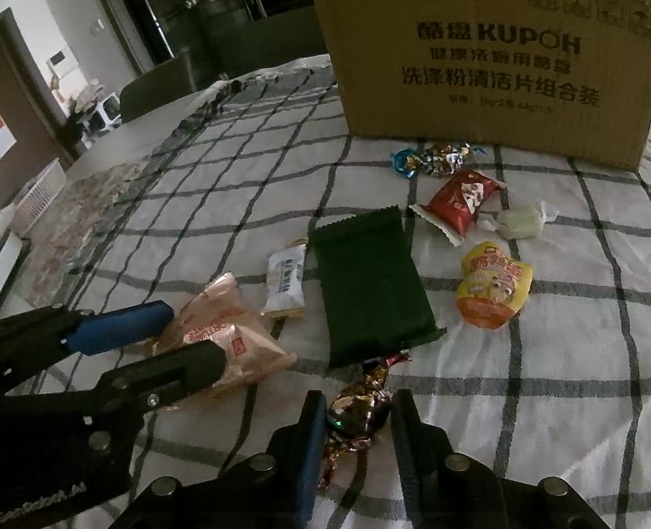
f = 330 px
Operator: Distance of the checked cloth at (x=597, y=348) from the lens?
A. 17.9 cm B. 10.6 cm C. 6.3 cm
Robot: B
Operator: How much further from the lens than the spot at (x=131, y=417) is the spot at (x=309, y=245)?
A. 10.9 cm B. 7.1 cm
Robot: A
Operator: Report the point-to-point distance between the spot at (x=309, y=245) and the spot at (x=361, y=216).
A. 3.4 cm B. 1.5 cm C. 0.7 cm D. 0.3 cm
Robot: A
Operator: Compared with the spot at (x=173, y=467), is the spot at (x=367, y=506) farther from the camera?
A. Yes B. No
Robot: B
